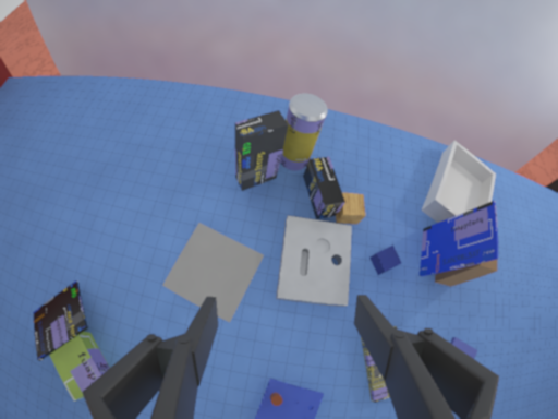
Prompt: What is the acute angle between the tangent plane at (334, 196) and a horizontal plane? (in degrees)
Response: 1

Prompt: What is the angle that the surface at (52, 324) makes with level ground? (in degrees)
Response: 27

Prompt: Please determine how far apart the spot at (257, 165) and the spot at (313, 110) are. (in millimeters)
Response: 109

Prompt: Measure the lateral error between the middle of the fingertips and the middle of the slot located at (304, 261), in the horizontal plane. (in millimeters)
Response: 101

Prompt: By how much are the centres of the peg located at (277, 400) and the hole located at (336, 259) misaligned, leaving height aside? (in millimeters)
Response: 212

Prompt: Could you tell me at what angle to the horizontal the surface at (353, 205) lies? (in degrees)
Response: 0

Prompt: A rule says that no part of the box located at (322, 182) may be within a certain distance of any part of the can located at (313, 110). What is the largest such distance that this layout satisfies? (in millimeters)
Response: 10

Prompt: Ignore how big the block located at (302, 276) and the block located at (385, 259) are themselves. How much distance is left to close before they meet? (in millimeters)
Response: 39

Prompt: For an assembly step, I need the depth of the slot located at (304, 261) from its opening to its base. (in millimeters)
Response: 13

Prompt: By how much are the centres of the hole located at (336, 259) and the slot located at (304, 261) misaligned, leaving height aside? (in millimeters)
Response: 48

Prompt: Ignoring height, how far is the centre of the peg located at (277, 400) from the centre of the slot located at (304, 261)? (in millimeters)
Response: 193

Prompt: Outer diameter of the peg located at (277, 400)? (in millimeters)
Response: 15

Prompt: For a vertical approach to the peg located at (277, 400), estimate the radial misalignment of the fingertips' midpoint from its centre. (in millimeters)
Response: 107

